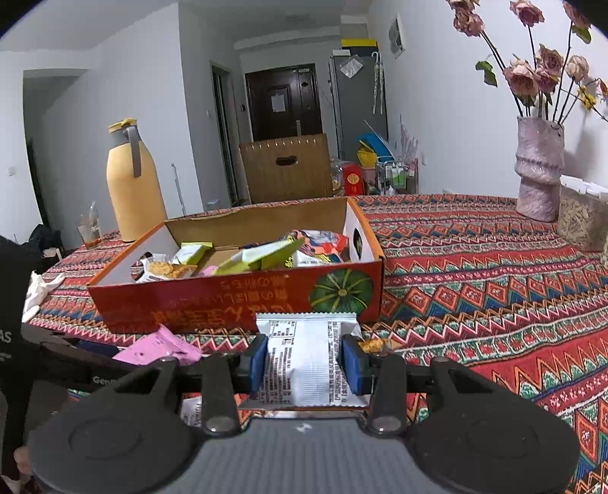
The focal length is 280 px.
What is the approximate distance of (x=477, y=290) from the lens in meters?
0.29

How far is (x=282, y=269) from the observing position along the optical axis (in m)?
0.24

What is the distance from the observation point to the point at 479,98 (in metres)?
0.82

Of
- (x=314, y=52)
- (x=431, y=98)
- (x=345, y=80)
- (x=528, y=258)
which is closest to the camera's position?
(x=528, y=258)

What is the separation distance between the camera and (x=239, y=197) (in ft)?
12.86

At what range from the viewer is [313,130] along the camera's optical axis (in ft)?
14.10

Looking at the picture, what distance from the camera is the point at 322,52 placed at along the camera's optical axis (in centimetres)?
354.7

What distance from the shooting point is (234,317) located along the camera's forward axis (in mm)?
266

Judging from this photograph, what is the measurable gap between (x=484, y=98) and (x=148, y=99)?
2931 millimetres

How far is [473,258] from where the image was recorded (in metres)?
0.36

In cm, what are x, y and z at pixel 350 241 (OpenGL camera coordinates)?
(6.5, 4.6, -39.6)

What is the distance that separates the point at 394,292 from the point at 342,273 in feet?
0.33

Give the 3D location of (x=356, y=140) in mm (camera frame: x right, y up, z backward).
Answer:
(541, 1417, -2729)

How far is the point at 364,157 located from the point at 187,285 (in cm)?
258.6

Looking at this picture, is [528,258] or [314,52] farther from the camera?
[314,52]

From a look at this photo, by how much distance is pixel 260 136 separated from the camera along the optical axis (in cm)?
436.2

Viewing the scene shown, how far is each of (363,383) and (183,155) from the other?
2988mm

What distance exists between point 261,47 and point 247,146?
400.6 cm

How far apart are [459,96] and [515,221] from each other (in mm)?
923

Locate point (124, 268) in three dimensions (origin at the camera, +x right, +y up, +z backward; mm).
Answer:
(-244, 8, -327)

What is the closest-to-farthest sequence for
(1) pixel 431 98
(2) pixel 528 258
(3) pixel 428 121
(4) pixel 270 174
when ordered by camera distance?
(2) pixel 528 258 < (4) pixel 270 174 < (1) pixel 431 98 < (3) pixel 428 121

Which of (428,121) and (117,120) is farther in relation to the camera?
(117,120)

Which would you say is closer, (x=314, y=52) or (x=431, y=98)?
(x=431, y=98)
